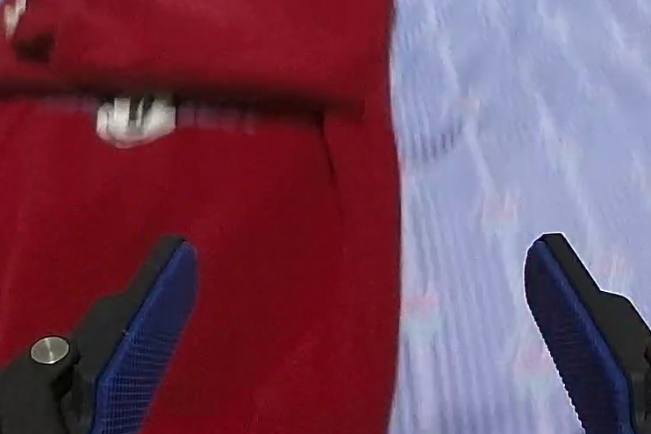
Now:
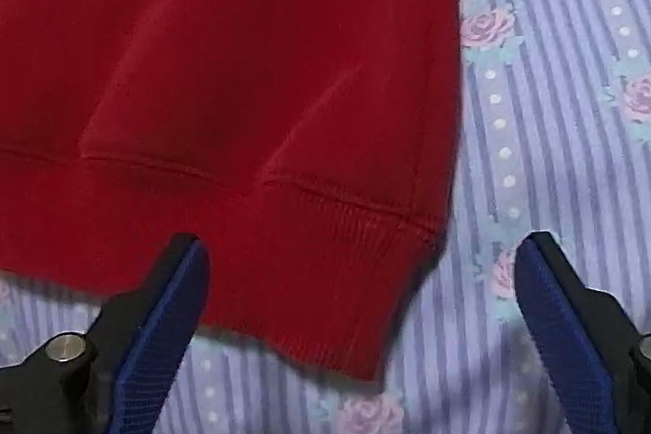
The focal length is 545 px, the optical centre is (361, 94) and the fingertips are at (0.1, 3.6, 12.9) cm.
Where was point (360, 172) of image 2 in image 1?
[326, 411]
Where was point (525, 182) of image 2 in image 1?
[439, 418]
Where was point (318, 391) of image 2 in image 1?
out of view
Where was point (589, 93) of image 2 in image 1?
[489, 356]
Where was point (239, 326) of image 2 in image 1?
out of view
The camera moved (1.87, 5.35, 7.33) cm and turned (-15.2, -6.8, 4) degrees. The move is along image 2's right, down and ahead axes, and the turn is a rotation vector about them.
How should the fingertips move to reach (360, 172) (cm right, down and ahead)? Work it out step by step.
Match in image 1: (326, 411)
Lens distortion: too large to triangulate
Estimated depth ≈ 15.9 cm
Right of the camera = (x - centre x) · depth / focal length = (360 - 361) · 15.9 / 545 = 0.0 cm
Down from the camera = (y - centre y) · depth / focal length = (172 - 94) · 15.9 / 545 = 2.3 cm
From the fingertips = (right, down, depth) - fingertips = (0.0, 2.3, 15.9) - (0.1, 3.6, 12.9) = (-0.1, -1.3, 3.0) cm
Between the fingers? no
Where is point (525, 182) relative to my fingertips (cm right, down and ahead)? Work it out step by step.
Match in image 1: (439, 418)
Lens distortion: too large to triangulate
Estimated depth ≈ 15.7 cm
Right of the camera ≈ 4.9 cm
Down from the camera ≈ 2.6 cm
From the fingertips = (right, down, depth) - fingertips = (4.9, 2.6, 15.7) - (0.1, 3.6, 12.9) = (4.8, -1.0, 2.8) cm
Between the fingers? no
